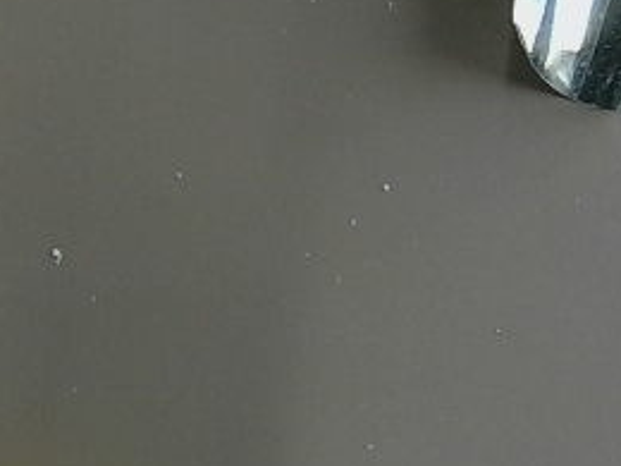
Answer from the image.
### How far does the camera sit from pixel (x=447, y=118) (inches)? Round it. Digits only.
15

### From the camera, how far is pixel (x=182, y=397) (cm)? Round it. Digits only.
38

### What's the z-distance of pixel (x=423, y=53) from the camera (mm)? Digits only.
376

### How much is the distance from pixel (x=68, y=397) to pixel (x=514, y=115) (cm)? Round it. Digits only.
18

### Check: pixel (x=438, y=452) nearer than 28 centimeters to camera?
no

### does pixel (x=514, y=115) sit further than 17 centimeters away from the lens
yes

